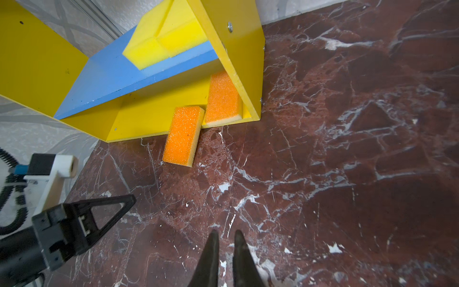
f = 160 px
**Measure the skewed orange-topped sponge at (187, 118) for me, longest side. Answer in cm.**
It comes to about 11.5 centimeters.

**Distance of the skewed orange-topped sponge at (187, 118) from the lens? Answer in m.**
Looks like 0.335 meters.

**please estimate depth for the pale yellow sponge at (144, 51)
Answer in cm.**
It's 21.7 centimeters away.

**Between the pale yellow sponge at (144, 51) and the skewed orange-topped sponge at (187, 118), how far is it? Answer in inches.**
My estimate is 5.5 inches.

